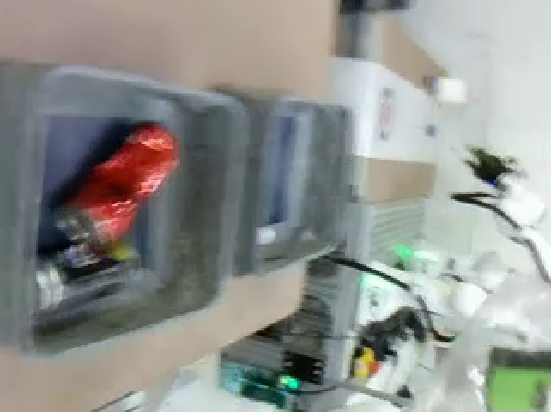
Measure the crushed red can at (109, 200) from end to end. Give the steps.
Real span ~ 13.6 cm
Opposite edges: (75, 243), (167, 129)
Apparent span = sqrt((167 - 75)**2 + (243 - 129)**2) = 146 px
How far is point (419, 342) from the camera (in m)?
2.45
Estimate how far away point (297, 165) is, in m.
0.93
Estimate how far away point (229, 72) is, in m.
0.73
